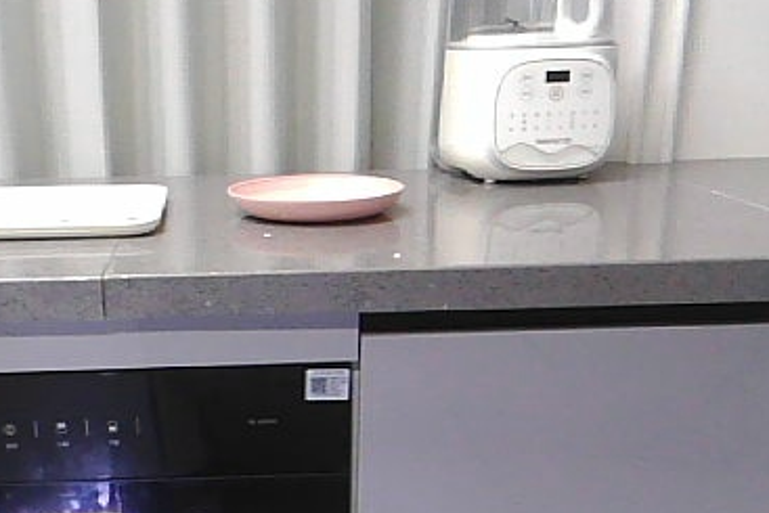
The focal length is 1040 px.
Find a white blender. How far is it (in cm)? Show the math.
Position in the image: (531, 53)
Edge pixels: (447, 50), (614, 50)
Apparent size = 614 − 447 = 167 px
Real size ≈ 20.1 cm
Distance from the camera = focal length × real size ÷ apparent size = 1040 × 20.1 ÷ 167 = 125.2 cm
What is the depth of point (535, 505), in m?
0.993
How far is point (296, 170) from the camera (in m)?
1.542
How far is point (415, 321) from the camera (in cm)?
93.1
